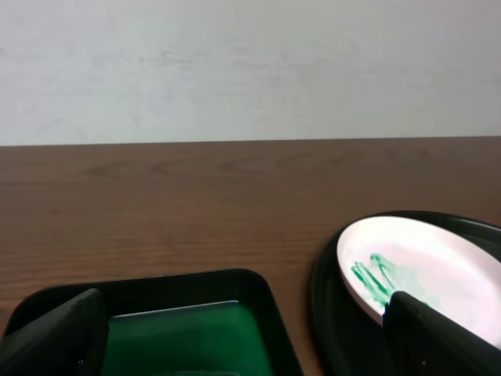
Is the gripper going to be short of the green rectangular tray at pixel (181, 282) even after moving 0.34 m in the direction it points? Return a boolean.
Answer: false
Does the back plate at pixel (453, 277) lie closer than 0.9 m to the tips of the claw? Return a boolean.
Answer: true
left or right for the green rectangular tray at pixel (181, 282)
Reply in plain English.
Answer: To bring the tool in line with the green rectangular tray at pixel (181, 282), nudge it left.
